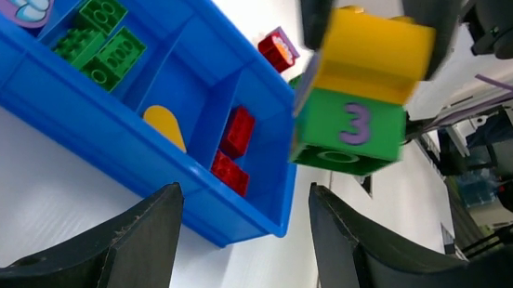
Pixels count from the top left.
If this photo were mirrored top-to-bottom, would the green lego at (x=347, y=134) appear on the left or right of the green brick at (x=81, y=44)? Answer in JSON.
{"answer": "right"}
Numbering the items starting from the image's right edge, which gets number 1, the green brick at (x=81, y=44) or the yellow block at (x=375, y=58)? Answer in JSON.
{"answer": "the yellow block"}
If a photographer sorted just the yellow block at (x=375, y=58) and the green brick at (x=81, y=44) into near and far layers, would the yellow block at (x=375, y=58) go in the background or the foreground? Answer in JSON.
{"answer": "the foreground"}
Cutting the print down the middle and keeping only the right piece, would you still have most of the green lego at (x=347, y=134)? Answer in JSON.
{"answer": "yes"}
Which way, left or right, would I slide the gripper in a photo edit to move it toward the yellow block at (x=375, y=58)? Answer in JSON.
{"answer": "right"}
